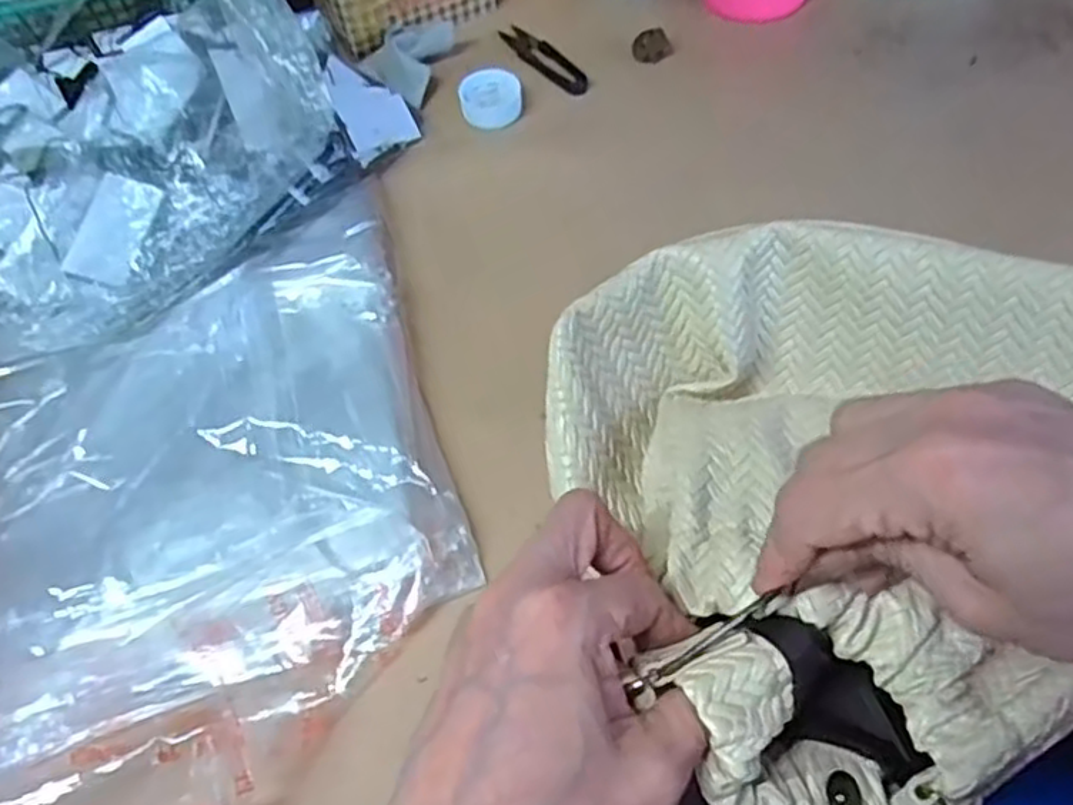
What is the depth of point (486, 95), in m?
0.57
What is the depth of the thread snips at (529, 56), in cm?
61.9
